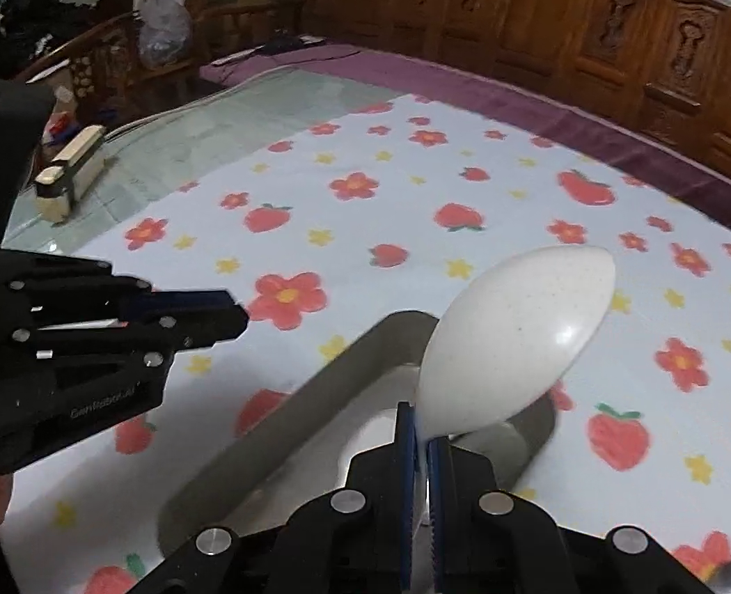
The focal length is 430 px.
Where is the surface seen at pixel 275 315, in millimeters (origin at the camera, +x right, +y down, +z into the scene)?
(-73, 15, 342)

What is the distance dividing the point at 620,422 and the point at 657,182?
28.77 inches

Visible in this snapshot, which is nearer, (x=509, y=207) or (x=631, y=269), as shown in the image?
(x=631, y=269)

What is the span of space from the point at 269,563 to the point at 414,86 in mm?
1225

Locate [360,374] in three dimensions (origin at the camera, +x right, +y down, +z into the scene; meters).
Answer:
(-0.003, 0.050, 0.274)

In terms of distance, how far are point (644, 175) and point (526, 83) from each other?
0.550 meters

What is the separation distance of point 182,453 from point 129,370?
0.159m

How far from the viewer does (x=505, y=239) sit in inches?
15.89

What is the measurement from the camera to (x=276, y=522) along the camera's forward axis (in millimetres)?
222

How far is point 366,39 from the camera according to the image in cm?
147.8

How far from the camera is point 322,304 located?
349 mm

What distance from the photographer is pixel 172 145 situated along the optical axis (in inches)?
24.38

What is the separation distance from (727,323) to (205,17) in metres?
1.850

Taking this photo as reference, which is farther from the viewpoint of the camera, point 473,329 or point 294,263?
point 294,263

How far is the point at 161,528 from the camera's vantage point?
0.173 m

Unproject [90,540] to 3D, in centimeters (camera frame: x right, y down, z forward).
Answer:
(-18.9, 15.5, 20.7)

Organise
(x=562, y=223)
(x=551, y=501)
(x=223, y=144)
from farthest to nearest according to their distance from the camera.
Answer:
(x=223, y=144) > (x=562, y=223) > (x=551, y=501)

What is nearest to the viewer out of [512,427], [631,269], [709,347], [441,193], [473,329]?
[473,329]

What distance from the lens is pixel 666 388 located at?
27.0 cm

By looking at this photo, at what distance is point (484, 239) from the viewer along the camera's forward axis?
0.404 metres

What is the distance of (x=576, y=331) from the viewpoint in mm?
91

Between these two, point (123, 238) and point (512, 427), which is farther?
point (123, 238)

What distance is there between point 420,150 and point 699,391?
437 millimetres
